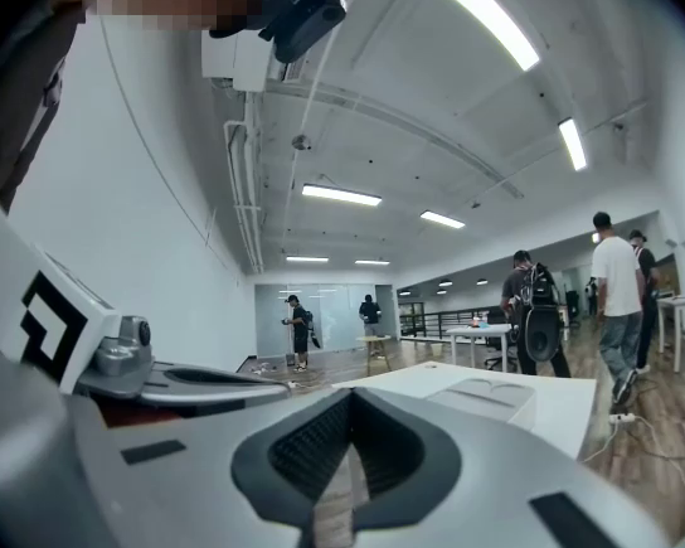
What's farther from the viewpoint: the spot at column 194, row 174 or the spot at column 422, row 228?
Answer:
the spot at column 422, row 228
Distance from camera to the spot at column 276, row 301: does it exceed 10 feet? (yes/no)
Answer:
yes
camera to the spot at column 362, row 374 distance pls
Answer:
approx. 10 feet
